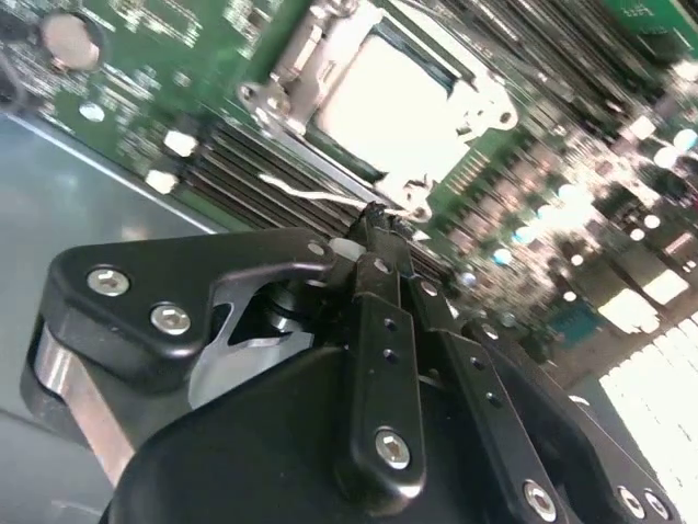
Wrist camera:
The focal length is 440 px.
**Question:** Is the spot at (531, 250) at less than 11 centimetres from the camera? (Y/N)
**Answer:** N.

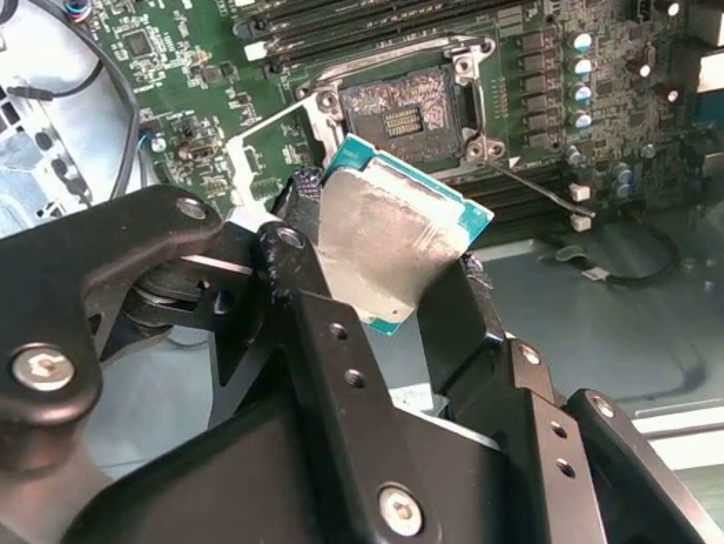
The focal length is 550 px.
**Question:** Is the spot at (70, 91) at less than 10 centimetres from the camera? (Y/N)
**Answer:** N.

